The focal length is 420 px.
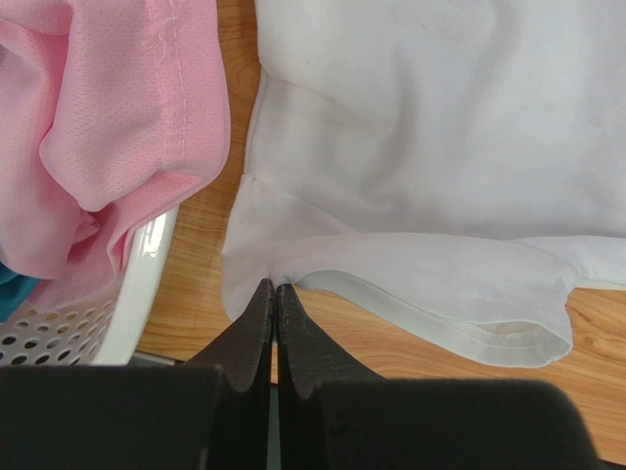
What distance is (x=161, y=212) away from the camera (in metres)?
0.139

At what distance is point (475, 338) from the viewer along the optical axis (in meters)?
0.233

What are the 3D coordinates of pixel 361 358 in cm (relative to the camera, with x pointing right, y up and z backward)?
(2.8, -7.4, -25.5)

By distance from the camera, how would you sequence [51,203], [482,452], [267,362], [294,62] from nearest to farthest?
[482,452] → [267,362] → [51,203] → [294,62]

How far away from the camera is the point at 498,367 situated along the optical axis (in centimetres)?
25.8

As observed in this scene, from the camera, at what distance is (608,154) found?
22.4 cm

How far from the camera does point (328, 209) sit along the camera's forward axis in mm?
225

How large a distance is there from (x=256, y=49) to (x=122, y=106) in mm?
124

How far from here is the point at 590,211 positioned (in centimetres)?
22.8

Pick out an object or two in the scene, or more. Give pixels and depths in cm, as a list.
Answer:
- pink shirt (109, 128): 10.6 cm
- white cloth (462, 147): 22.2 cm

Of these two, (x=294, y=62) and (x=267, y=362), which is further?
(x=294, y=62)

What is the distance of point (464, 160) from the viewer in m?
0.222

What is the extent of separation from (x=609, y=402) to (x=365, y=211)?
0.634ft

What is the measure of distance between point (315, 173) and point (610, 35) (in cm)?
15.6

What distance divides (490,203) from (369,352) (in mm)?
108

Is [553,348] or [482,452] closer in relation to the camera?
[482,452]

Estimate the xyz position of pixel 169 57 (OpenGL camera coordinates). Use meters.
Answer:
(-0.038, 0.047, -0.108)

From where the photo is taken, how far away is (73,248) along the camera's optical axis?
0.682 feet
